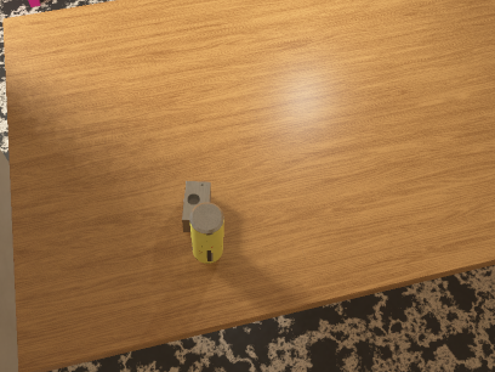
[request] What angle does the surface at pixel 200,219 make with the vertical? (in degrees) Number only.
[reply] 89
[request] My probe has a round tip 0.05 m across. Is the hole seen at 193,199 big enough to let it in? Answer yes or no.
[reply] No.
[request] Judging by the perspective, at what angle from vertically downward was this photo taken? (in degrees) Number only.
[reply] 29
